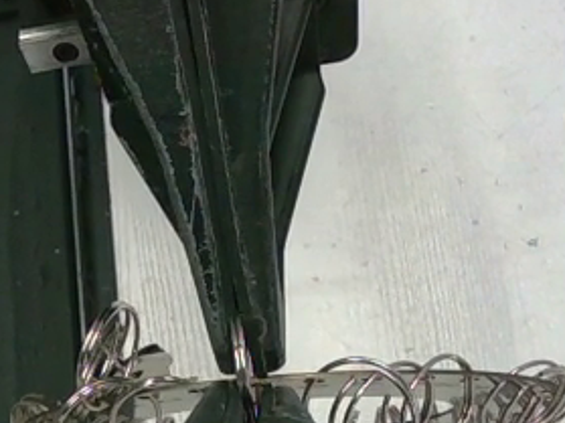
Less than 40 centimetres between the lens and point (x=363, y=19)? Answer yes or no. No.
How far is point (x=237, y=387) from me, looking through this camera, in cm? 14.0 centimetres.
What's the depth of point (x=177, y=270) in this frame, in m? 0.432 metres.
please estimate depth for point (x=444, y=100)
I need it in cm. 45.1 centimetres.
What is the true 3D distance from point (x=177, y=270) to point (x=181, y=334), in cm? 3.6 centimetres.
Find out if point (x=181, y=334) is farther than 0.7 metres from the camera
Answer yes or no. No.
